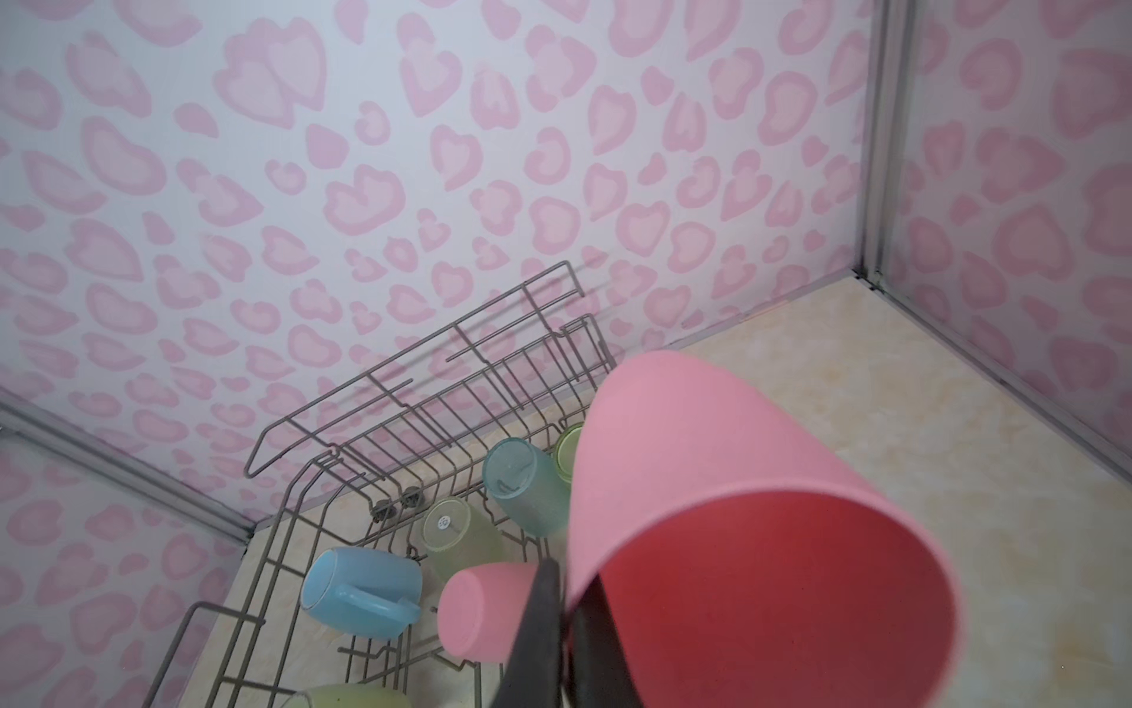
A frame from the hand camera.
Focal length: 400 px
Report the depth value at the light-blue mug. Measure in mm. Number only. Answer: 412
Estimate the actual length of the light-blue mug. Measure in mm. Number only. Answer: 121
